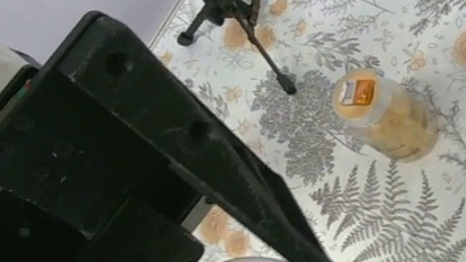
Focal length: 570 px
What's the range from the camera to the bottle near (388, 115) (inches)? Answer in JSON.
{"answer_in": 16.1}
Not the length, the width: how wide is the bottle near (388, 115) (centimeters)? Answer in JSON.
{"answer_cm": 4.8}
